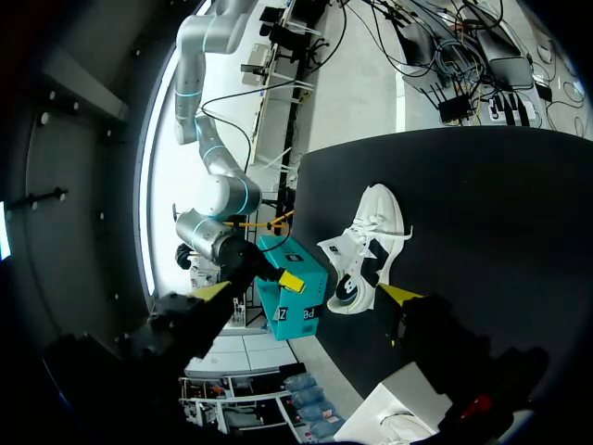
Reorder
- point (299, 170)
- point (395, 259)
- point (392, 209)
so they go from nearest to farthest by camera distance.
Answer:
point (392, 209), point (395, 259), point (299, 170)

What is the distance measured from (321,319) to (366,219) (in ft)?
1.473

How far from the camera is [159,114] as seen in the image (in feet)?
7.139

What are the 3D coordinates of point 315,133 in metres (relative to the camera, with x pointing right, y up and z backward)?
(0.194, 1.156, -2.490)

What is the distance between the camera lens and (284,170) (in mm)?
3394

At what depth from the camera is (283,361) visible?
2539 millimetres

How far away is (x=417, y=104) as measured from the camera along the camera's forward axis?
97.9 cm

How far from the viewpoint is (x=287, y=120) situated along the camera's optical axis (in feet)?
10.651

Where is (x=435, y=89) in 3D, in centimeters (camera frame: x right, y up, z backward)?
(72.1, 69.1, -69.1)

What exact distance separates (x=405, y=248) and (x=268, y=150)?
324.3cm

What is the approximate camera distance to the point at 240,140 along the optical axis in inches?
116.73

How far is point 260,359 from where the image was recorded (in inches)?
98.51

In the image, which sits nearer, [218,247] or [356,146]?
[218,247]

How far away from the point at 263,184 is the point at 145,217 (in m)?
2.123

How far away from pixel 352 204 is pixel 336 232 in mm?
108

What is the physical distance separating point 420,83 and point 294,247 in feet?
3.506

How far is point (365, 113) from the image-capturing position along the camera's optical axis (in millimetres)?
1544

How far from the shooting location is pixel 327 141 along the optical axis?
2.194 meters

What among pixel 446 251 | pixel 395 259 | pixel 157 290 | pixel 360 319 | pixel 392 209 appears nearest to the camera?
pixel 446 251

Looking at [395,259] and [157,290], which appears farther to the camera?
[157,290]

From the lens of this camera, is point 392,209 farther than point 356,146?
No

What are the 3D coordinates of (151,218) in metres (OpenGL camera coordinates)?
(-2.538, -0.011, -2.595)

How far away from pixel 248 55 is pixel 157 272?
4.372m
